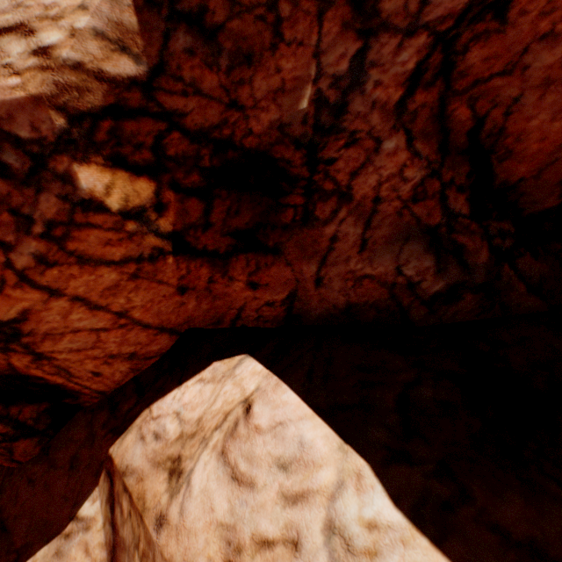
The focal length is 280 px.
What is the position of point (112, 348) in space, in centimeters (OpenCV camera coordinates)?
(-283, 113, 472)

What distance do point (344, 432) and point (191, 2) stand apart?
5.72 metres

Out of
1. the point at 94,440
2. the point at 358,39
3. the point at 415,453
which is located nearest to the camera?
the point at 415,453

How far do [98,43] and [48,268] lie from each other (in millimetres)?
2875

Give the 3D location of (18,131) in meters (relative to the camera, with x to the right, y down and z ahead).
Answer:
(-3.06, -1.74, 3.27)

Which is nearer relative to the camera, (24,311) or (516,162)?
(24,311)

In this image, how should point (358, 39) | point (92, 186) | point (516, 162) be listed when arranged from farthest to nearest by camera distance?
point (516, 162)
point (358, 39)
point (92, 186)

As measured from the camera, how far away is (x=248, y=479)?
3.12m

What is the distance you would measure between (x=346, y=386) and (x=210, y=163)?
382 cm

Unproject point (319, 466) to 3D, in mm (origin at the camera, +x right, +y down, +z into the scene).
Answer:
(404, 1966, 2975)

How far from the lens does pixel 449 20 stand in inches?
147

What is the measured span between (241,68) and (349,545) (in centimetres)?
569

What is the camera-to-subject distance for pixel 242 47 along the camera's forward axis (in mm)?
3887

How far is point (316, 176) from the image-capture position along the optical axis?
4.51m

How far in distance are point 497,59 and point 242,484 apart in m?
6.21

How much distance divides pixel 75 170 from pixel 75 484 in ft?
16.6

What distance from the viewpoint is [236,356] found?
4.67 metres

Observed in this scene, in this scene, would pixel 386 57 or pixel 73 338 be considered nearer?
pixel 386 57

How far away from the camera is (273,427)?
3.36 metres

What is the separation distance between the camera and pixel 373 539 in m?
2.54

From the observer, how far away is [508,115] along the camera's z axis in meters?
3.83

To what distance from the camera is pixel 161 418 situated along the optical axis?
4.42 meters

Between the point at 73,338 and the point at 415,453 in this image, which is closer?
the point at 415,453
